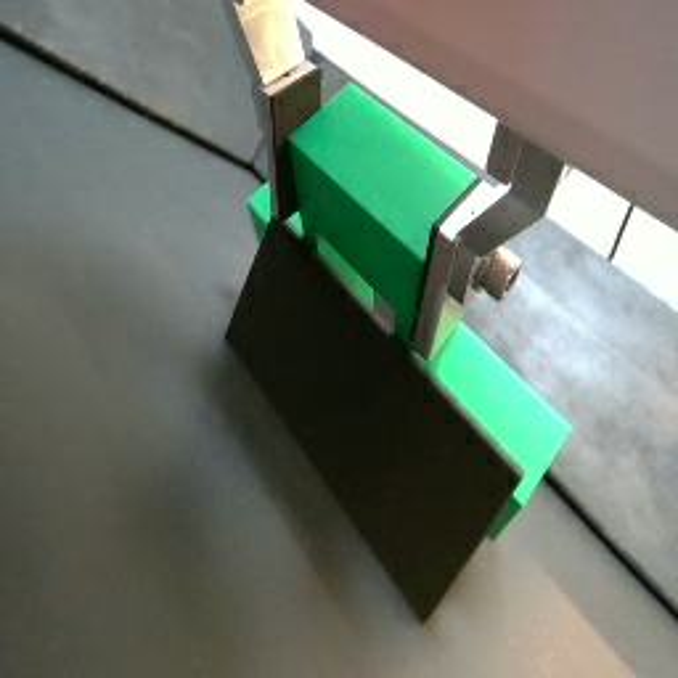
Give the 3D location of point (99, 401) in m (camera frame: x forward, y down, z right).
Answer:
(0.118, 0.013, -0.066)

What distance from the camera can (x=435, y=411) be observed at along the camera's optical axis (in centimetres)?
13.2

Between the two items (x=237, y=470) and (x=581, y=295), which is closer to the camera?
(x=237, y=470)

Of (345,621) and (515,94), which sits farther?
(345,621)

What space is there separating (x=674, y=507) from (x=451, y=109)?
1.556 ft

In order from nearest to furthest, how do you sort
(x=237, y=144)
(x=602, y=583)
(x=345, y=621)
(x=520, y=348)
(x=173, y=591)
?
(x=173, y=591) < (x=345, y=621) < (x=602, y=583) < (x=520, y=348) < (x=237, y=144)

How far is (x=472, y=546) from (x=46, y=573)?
0.356ft

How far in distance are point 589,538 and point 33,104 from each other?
0.420 meters

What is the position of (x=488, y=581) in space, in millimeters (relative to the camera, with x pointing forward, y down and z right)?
(173, 75, 66)

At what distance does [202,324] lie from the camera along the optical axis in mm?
183

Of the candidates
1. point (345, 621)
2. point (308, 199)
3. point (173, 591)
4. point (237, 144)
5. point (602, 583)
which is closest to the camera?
point (173, 591)

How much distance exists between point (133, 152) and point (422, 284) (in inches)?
10.31

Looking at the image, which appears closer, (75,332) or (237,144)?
(75,332)

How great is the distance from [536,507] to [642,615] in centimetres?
7.0

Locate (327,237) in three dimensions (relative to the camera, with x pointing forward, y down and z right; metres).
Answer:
(0.158, -0.030, -0.001)

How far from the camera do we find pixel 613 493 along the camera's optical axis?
307 mm

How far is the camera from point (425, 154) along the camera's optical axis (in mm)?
135

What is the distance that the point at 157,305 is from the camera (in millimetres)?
172

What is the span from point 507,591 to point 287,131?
0.544 ft

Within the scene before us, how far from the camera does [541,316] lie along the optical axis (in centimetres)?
38.1

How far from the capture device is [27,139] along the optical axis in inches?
8.29

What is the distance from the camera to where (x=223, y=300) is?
21.3cm

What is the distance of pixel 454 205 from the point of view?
10.8cm
